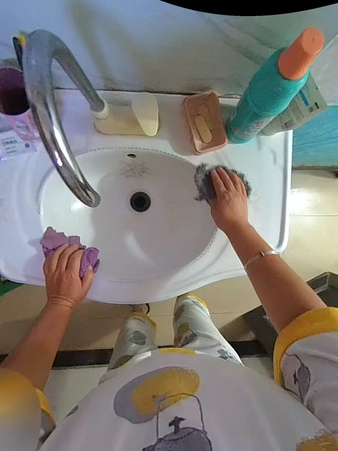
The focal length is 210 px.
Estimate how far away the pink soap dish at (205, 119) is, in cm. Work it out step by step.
Edge pixels: (198, 93), (213, 151)
Real size ≈ 13.2 cm
Apparent size = √((213 - 198)² + (151 - 93)²) = 60 px
Depth = focal length · real size / apparent size = 210 · 13.2 / 60 = 46.2 cm
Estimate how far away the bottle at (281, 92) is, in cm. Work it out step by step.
Edge pixels: (319, 29), (229, 143)
Real size ≈ 24.6 cm
Apparent size = √((319 - 229)² + (143 - 29)²) = 145 px
Depth = focal length · real size / apparent size = 210 · 24.6 / 145 = 35.6 cm
